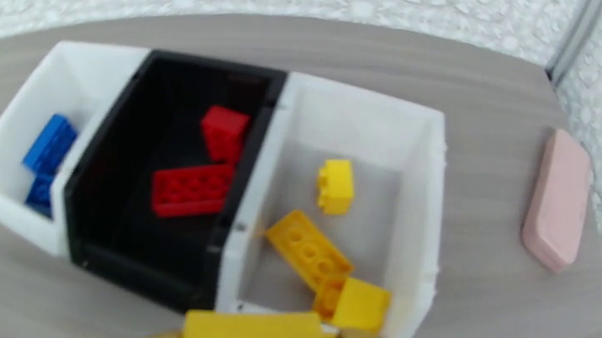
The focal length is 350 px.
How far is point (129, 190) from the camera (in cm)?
28.3
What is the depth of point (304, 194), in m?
0.286
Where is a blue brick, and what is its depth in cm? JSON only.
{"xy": [56, 137], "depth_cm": 29.4}
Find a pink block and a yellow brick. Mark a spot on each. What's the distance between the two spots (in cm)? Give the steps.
Pink block: pixel (556, 213), depth ~ 23.7 cm
Yellow brick: pixel (334, 178), depth ~ 25.8 cm
Difference across the image ~ 23.0 cm
Depth difference = 25.8 - 23.7 = 2.1 cm
Total distance = sqrt(difference across the image**2 + depth difference**2) = sqrt(23.0**2 + 2.1**2) = 23.1 cm
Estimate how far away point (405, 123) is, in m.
0.245
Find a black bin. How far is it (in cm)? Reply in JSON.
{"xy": [166, 260], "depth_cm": 26.2}
